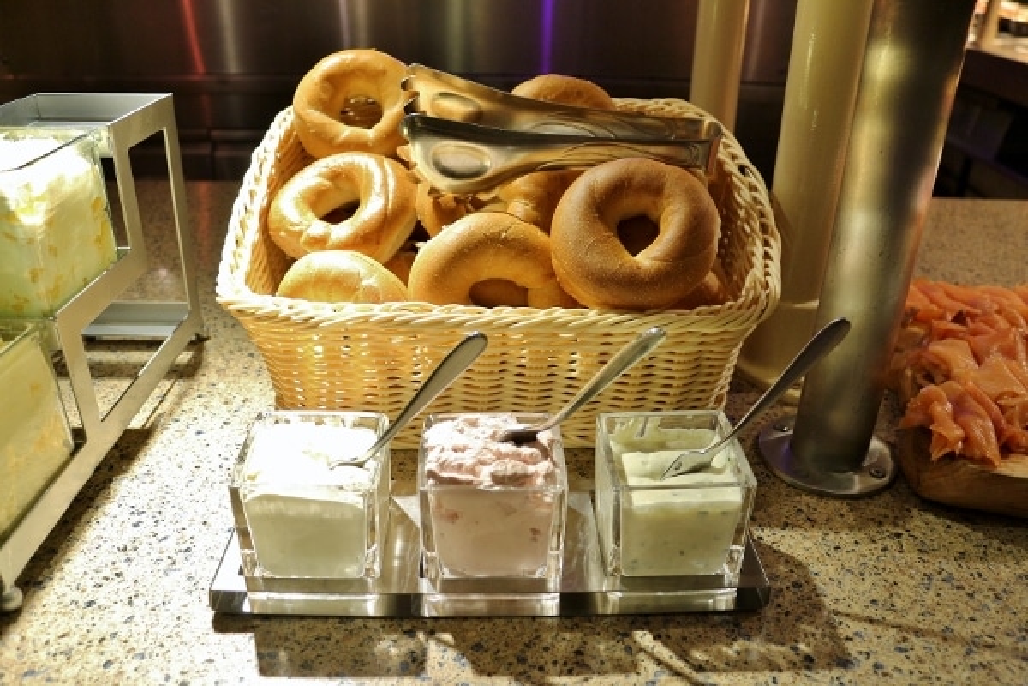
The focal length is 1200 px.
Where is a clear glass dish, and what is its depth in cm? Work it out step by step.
Location: (490, 503)
Opposite edges: (470, 414), (509, 589)
Apparent size = √((509 - 470)² + (589 - 414)²) = 179 px
Physical size ≈ 10.2 cm
Distance from the camera = focal length × physical size / apparent size = 1200 × 10.2 / 179 = 68.4 cm
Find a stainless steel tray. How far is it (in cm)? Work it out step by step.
Location: (487, 602)
Opposite edges: (215, 582), (770, 587)
Apparent size = √((770 - 215)² + (587 - 582)²) = 555 px
Physical size ≈ 32.8 cm
Distance from the camera = focal length × physical size / apparent size = 1200 × 32.8 / 555 = 70.9 cm
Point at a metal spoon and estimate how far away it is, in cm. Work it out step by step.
Location: (766, 398)
Opposite edges: (662, 481), (848, 321)
Apparent size = √((848 - 662)² + (481 - 321)²) = 245 px
Physical size ≈ 14.0 cm
Distance from the camera = focal length × physical size / apparent size = 1200 × 14.0 / 245 = 68.6 cm
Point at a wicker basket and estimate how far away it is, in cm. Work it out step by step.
Location: (516, 336)
Opposite edges: (228, 311), (773, 306)
Apparent size = √((773 - 228)² + (311 - 306)²) = 545 px
Physical size ≈ 36.3 cm
Distance from the camera = focal length × physical size / apparent size = 1200 × 36.3 / 545 = 79.9 cm
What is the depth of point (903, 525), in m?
0.787
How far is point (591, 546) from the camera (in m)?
0.745
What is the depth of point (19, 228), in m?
0.739
